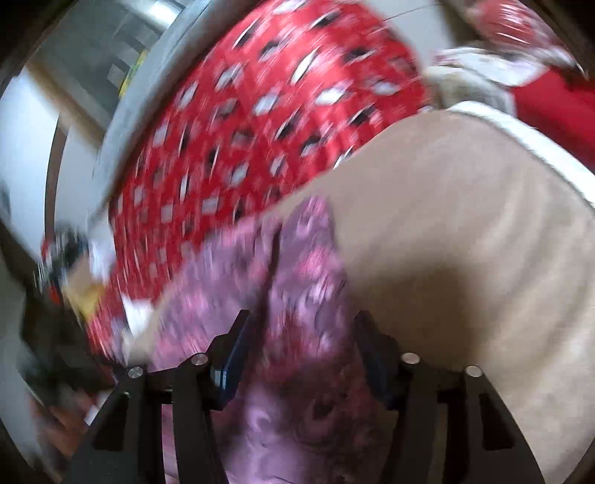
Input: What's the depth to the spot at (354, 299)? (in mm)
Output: around 140 mm
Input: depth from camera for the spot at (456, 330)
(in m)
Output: around 0.087 m
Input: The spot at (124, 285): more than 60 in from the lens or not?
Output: no
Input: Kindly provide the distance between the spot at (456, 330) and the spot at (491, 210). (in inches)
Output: around 2.9 in
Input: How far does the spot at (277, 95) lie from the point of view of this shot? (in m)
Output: around 0.282 m
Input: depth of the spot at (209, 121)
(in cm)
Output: around 30.5 cm
